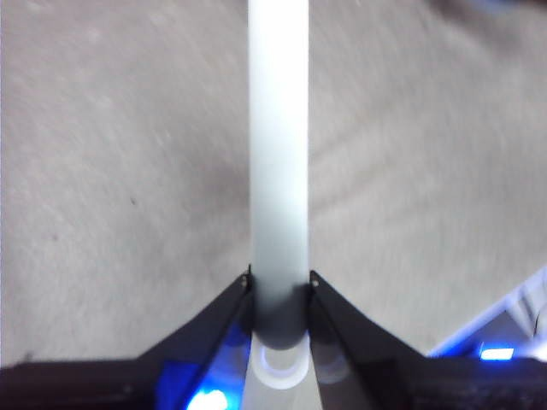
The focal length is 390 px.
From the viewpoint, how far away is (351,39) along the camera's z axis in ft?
1.317

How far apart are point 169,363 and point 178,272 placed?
11.12 inches

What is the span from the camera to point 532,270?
320 millimetres

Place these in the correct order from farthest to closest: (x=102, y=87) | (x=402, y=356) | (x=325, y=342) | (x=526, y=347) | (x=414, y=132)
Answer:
(x=102, y=87)
(x=414, y=132)
(x=526, y=347)
(x=325, y=342)
(x=402, y=356)

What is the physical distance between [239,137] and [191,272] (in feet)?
0.436

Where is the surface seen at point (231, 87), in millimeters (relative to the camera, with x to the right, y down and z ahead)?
(-49, -118, 388)

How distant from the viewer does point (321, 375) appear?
0.107m

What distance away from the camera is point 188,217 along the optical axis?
13.64 inches

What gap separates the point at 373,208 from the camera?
34.1 cm

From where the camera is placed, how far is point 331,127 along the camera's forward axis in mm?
369

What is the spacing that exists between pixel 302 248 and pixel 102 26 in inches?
16.47

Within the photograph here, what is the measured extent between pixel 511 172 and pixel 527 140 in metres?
0.038

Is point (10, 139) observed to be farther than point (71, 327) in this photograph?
Yes

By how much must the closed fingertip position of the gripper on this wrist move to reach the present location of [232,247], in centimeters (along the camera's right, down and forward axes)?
(-4.2, 0.9, 20.3)

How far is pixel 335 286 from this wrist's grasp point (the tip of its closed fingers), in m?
0.199

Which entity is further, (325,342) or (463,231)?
(463,231)

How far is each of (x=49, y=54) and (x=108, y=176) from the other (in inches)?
6.48

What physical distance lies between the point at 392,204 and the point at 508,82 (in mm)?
173

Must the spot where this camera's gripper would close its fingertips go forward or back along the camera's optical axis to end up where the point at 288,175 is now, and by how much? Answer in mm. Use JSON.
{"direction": "back", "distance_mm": 21}

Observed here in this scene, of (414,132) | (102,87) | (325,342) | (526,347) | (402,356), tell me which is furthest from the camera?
(102,87)

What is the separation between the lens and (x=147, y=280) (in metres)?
0.330

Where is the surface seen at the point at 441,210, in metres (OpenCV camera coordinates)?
(0.140, 0.004, 0.338)

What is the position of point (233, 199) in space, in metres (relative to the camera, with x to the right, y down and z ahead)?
(-0.042, -0.006, 0.350)

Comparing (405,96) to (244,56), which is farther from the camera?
(244,56)

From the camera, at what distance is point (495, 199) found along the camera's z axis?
13.37 inches

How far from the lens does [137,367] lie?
0.056 m

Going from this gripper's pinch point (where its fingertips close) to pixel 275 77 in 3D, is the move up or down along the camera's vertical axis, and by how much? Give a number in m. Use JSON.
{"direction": "up", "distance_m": 0.063}
